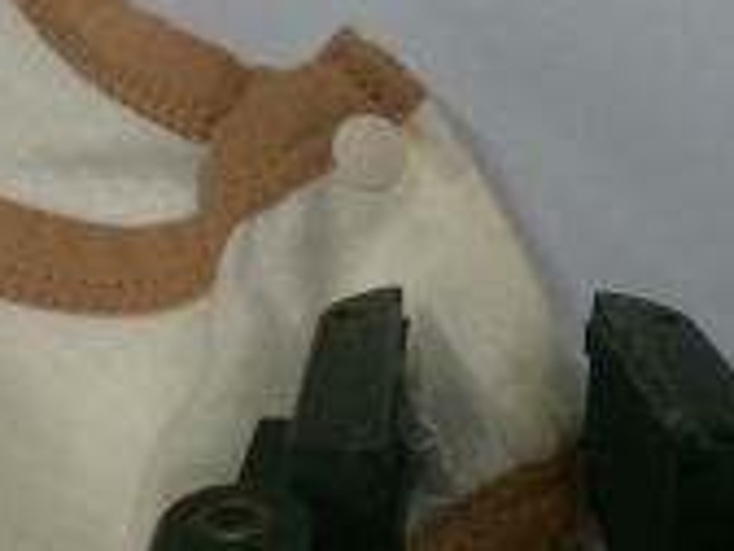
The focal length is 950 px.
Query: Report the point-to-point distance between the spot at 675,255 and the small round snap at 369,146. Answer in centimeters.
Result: 4.1 centimeters
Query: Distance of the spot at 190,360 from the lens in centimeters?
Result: 9.6 centimeters
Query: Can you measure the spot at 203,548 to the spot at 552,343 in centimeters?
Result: 4.2 centimeters
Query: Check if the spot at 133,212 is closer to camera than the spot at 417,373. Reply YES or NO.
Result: NO
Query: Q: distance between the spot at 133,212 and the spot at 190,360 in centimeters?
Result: 3.3 centimeters
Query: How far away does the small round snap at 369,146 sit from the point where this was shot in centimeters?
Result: 10.1 centimeters
